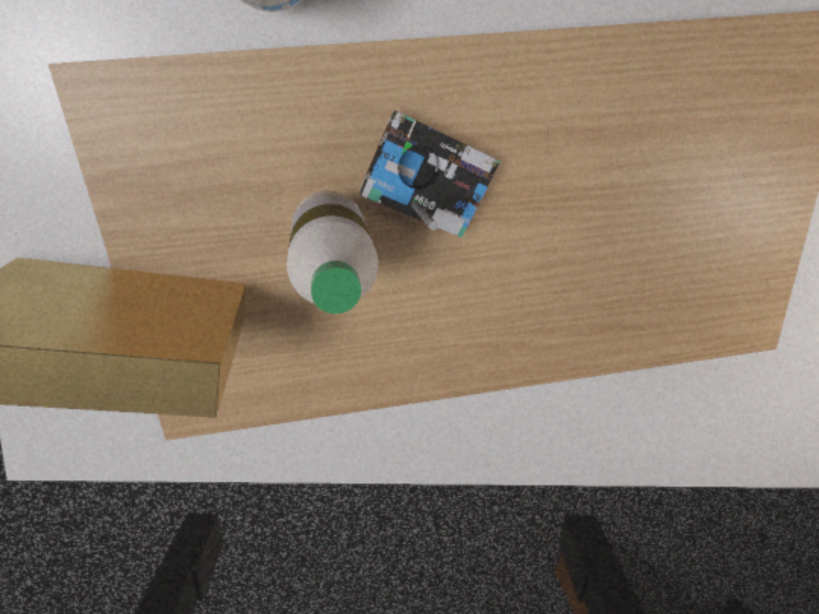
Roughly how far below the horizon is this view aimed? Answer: 64 degrees.
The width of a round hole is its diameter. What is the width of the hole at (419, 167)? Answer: 3.5 centimeters.
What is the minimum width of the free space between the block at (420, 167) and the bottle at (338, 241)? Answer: 1.0 centimeters.
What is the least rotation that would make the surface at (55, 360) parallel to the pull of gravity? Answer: 90 degrees.
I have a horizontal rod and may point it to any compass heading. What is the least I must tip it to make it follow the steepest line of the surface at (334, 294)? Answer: 0 degrees.
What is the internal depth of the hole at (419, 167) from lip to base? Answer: 1.5 centimeters.
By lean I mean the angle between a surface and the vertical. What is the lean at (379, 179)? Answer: 89 degrees.
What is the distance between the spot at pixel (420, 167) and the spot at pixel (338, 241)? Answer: 13.9 centimeters.
